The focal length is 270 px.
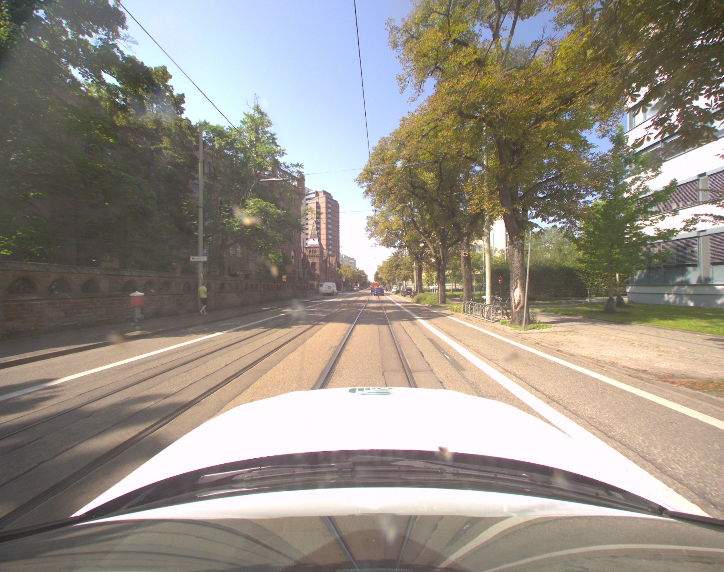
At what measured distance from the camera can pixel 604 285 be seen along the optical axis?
23735mm

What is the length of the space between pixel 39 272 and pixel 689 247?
95.0 ft

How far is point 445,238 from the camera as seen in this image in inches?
874

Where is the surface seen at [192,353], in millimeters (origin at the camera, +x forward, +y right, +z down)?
(6443, -4145, 1614)

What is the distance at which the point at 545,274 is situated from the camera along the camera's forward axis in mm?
24214

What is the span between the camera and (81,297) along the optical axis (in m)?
9.64

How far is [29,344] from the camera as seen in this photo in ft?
23.9

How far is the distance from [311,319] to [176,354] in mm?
6632

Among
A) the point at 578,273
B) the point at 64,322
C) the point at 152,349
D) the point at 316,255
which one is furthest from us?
the point at 316,255

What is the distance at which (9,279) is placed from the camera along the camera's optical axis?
25.4ft

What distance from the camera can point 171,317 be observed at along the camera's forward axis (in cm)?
1348

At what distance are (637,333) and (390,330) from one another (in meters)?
7.39

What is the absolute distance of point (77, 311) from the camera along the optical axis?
9493 millimetres

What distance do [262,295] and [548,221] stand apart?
22.4 m

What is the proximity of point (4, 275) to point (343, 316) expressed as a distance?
1118cm

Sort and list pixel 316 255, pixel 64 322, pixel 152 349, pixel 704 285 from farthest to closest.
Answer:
pixel 316 255, pixel 704 285, pixel 64 322, pixel 152 349

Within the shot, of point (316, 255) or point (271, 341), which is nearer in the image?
point (271, 341)

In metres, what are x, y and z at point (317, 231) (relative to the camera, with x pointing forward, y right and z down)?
(73.00, -13.37, -13.91)

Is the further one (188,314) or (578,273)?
(578,273)

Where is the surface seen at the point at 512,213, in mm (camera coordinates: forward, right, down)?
(9839, 5265, -2528)

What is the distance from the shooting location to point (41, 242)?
1037 cm

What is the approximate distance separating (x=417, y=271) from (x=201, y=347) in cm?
3482
